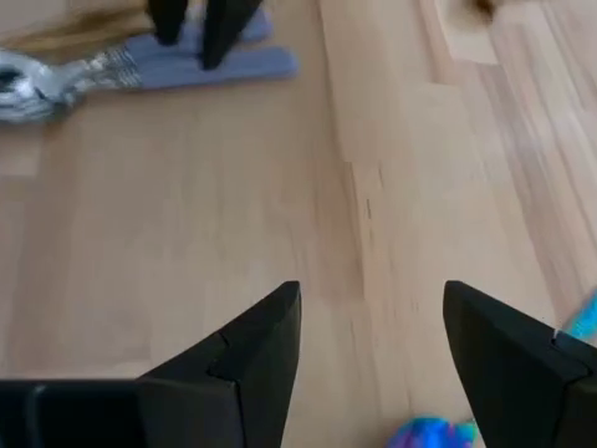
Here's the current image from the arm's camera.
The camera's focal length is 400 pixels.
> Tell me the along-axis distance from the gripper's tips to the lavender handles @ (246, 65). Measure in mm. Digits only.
139
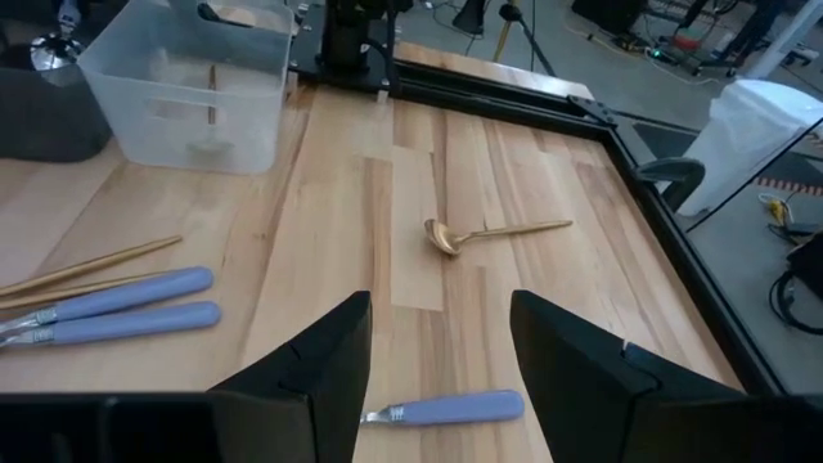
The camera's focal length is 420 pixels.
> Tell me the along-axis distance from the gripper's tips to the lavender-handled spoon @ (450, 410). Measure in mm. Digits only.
107
